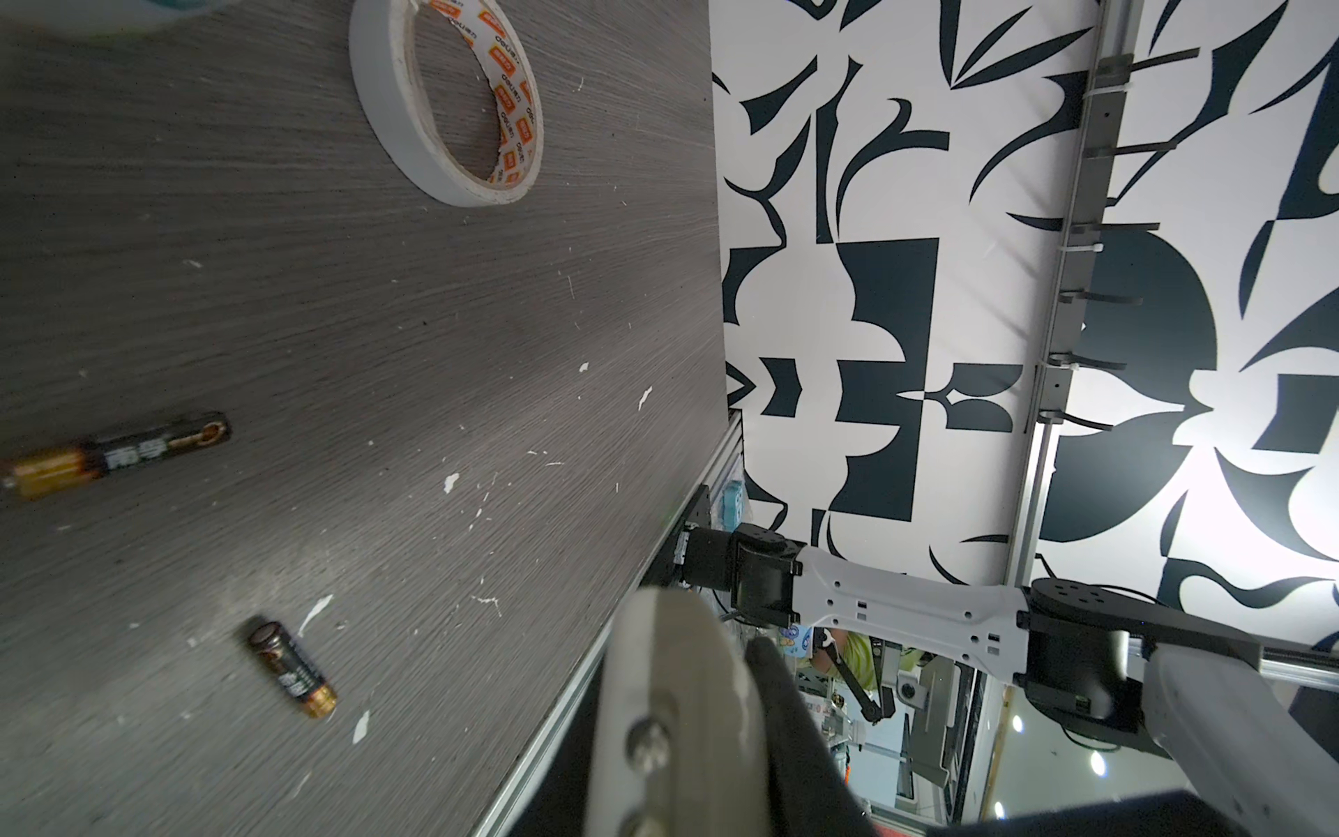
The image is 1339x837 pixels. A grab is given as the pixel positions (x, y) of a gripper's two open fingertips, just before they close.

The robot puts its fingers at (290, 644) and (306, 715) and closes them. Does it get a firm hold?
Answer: No

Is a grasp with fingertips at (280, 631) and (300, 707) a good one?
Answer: No

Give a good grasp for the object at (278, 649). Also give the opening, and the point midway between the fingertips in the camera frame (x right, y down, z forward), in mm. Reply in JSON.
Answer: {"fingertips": [[243, 716], [330, 631]], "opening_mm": 33, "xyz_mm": [-152, 97, 179]}

